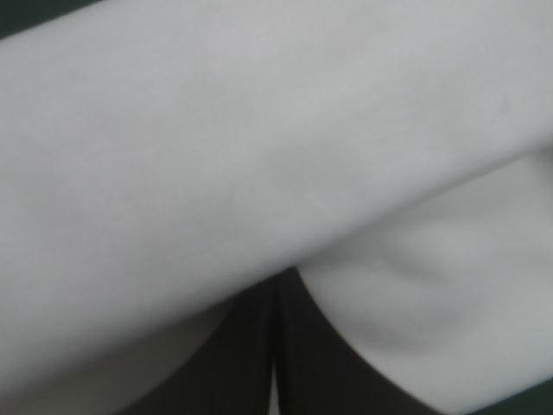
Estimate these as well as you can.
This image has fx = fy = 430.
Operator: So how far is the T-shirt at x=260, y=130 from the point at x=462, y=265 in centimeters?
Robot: The distance is about 7.2 cm.
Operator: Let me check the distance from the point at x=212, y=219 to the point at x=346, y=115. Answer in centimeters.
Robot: Approximately 3.8 cm.
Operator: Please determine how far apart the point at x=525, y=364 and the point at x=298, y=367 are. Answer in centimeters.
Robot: My estimate is 9.6 cm.
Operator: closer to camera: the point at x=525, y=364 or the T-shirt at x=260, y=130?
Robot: The T-shirt at x=260, y=130.
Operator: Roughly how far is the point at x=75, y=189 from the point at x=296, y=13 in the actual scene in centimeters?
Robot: Somewhere around 6.2 cm.
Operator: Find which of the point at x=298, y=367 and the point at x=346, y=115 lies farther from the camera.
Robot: My answer is the point at x=346, y=115.
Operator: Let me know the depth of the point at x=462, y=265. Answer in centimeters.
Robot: I'd estimate 12.2 cm.
